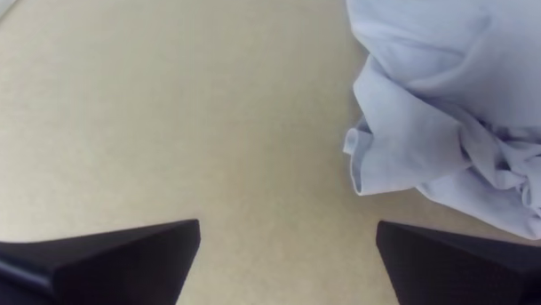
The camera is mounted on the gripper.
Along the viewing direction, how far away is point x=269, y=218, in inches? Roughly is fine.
7 inches
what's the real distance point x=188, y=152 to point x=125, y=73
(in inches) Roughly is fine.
4 inches
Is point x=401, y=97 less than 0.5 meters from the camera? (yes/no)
yes
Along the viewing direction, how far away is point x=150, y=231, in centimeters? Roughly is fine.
8 centimeters
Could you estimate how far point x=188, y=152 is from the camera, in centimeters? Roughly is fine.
20 centimeters
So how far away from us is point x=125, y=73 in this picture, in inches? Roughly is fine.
9 inches
